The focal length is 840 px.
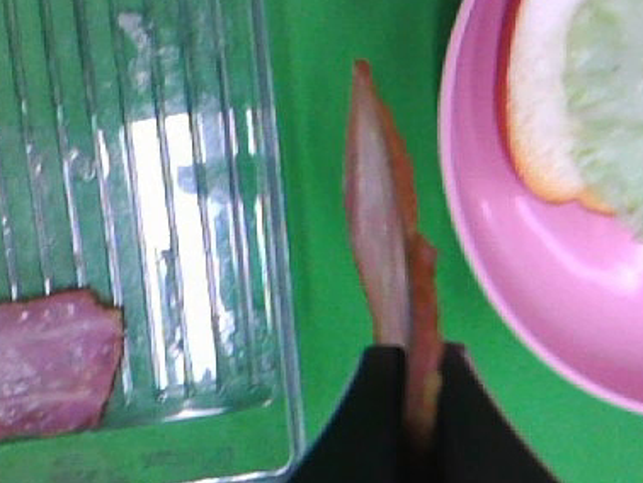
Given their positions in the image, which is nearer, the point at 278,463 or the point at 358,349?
the point at 278,463

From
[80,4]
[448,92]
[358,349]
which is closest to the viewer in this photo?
[448,92]

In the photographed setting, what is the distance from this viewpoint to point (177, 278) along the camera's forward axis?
307 mm

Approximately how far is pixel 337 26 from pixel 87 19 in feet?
0.274

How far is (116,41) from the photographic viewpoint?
0.951 ft

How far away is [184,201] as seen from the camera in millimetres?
302

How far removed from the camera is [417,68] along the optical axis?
0.296 meters

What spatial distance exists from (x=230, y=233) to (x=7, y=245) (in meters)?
0.074

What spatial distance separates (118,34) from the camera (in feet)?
0.950

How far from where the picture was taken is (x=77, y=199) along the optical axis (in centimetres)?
30.0

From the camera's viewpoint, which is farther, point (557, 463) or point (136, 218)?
point (557, 463)

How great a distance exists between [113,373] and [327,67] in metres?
0.131

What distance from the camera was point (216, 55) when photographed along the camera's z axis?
0.292 meters

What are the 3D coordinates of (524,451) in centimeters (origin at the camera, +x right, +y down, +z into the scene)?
(2.1, 2.2, 8.8)

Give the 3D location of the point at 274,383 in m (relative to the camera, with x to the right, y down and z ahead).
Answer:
(-0.017, 0.052, 0.317)

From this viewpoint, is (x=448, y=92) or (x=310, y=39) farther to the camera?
(x=310, y=39)

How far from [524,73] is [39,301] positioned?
0.182 m

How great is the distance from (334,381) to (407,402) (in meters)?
0.220

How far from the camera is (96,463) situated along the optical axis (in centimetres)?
29.8

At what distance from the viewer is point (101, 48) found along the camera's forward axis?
290mm

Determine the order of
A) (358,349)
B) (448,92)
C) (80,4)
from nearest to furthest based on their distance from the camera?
(448,92) < (80,4) < (358,349)

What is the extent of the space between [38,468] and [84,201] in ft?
0.296

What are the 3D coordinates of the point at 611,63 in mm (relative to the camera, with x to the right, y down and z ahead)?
(97, -59, 271)
